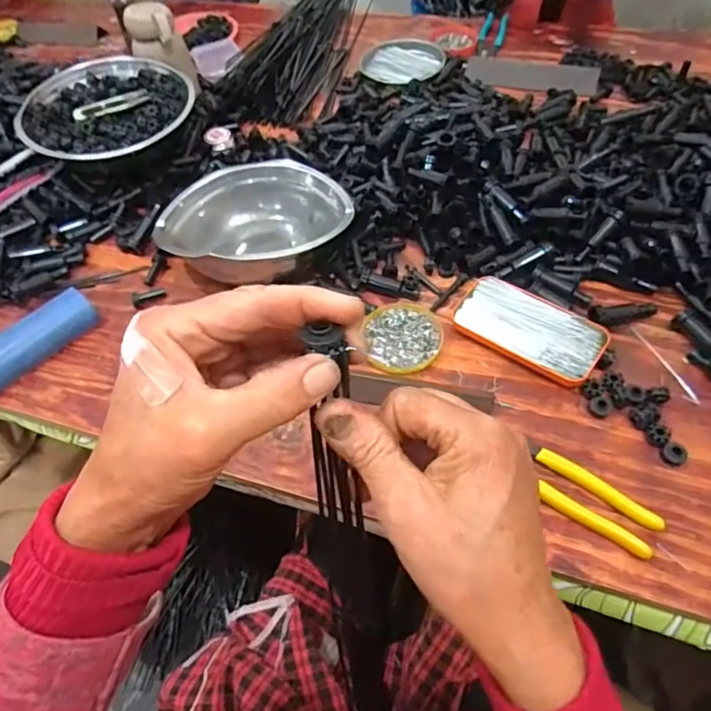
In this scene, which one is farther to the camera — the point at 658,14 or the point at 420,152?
the point at 658,14

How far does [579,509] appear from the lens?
1.435 ft

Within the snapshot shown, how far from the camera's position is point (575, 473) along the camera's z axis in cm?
46.1

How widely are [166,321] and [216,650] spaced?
43.8cm

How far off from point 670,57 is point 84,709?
42.37 inches

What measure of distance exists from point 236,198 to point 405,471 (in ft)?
1.717

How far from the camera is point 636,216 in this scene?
0.602m

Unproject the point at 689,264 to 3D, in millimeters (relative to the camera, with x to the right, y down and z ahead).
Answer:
(342, -93, 555)

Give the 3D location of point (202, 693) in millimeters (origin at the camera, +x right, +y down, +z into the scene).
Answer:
(-136, 302, 483)

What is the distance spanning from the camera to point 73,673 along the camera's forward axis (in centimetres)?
26.3

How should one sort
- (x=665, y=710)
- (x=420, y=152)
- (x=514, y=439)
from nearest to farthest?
(x=514, y=439)
(x=420, y=152)
(x=665, y=710)

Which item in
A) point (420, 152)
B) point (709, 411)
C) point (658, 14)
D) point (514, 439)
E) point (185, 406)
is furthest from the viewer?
point (658, 14)

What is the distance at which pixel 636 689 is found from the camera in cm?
101.2

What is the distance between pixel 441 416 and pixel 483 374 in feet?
1.038

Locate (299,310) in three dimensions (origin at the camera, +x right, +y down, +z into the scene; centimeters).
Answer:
(-2.4, -1.9, 23.3)

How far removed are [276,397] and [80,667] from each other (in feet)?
0.578

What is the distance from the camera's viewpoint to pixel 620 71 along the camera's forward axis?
2.684ft

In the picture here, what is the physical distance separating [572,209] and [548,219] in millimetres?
26

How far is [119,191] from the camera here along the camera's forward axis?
712mm

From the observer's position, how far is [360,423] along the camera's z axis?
0.244m

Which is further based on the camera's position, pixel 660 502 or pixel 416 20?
pixel 416 20

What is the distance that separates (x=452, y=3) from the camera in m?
1.108

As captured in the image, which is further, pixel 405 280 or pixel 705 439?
pixel 405 280
